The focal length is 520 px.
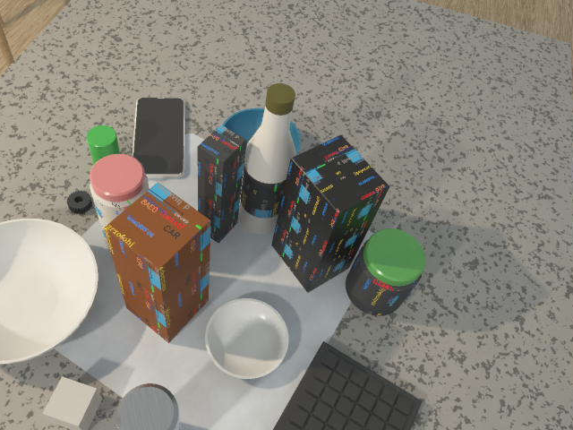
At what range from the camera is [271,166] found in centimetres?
60.1

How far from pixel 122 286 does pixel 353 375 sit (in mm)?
283

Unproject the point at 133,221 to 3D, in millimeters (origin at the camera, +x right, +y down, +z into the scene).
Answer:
(-144, 6, 489)

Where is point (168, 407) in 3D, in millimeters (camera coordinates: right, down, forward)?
(-102, 166, 450)

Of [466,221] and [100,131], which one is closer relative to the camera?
[100,131]

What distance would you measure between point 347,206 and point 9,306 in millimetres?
415

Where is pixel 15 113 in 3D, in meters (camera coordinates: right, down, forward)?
(-0.411, -0.154, 0.779)

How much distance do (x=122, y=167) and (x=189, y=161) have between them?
20.0 cm

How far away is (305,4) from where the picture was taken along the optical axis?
1.027 metres

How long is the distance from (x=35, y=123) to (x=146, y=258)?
0.432 m

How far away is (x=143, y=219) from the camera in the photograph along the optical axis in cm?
49.1

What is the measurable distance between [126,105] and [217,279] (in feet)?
1.104

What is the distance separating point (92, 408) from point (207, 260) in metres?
0.197

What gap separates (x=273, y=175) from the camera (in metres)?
0.611

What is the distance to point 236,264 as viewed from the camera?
0.688 m

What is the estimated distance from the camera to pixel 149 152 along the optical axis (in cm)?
76.1

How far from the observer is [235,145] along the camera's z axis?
0.575m

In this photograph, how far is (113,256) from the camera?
523mm

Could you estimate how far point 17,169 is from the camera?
0.723 metres
